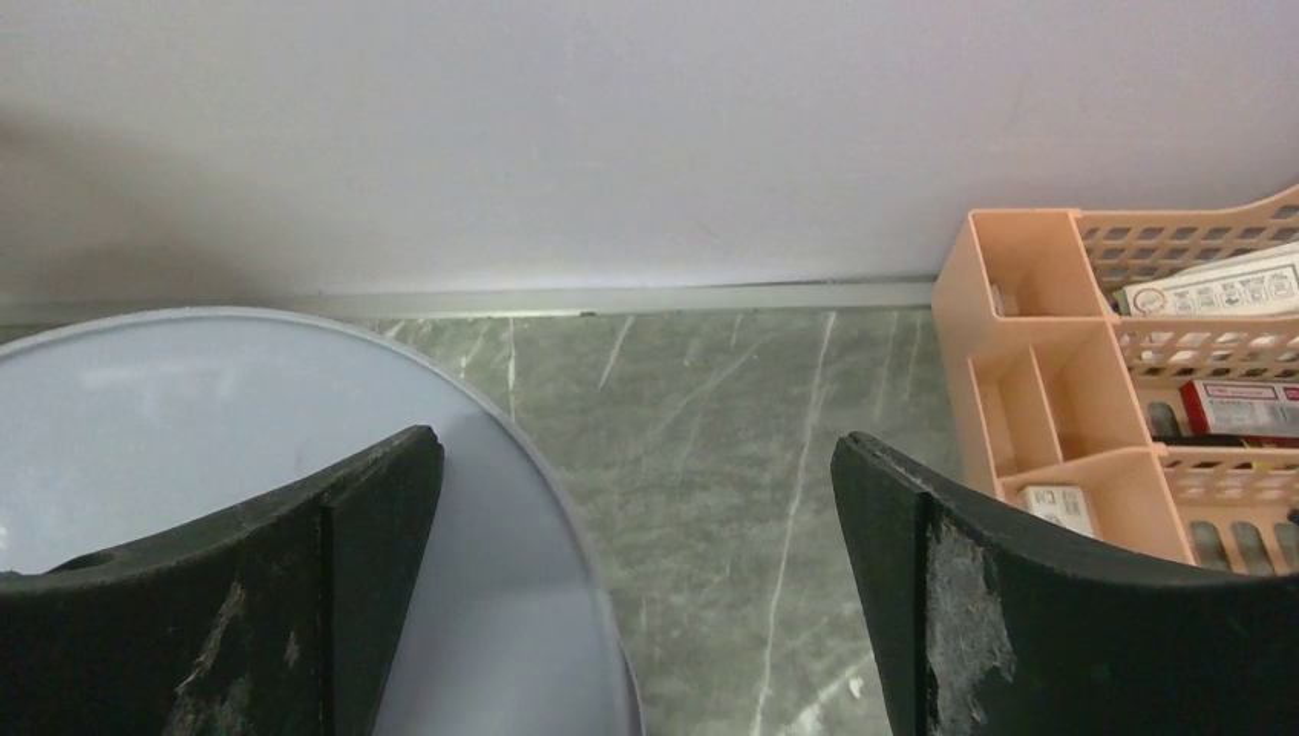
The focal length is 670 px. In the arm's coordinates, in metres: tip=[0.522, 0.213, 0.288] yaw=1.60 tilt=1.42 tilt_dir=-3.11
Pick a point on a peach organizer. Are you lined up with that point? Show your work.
Peach organizer: at (1066, 371)
Going straight down, the gripper lands at: (682, 646)
Gap right in the image ≈ 0.242 m
Gap up in the image ≈ 0.147 m
Image right, in the arm's axes = (cos(yaw), sin(yaw)) = (cos(1.60), sin(1.60)) = (-0.029, 1.000)
Image up, in the arm's axes = (-sin(yaw), cos(yaw)) = (-1.000, -0.029)
Move = gap right × image right + gap up × image up = 0.242 × (-0.029, 1.000) + 0.147 × (-1.000, -0.029) = (-0.154, 0.238) m
Goal = tip + move = (0.522, 0.213) + (-0.154, 0.238) = (0.368, 0.451) m
Distance to move = √((-0.154)² + 0.238²) = 0.283 m
Lined up (within 0.02 m)? 0.283 ≥ 0.02, so no
